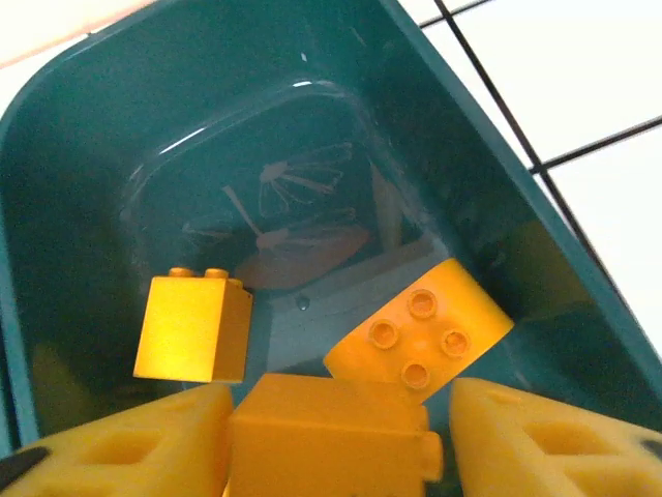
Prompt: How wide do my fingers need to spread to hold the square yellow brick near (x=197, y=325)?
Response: 4 centimetres wide.

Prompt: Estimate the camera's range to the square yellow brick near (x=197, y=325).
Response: It's 15 centimetres away.

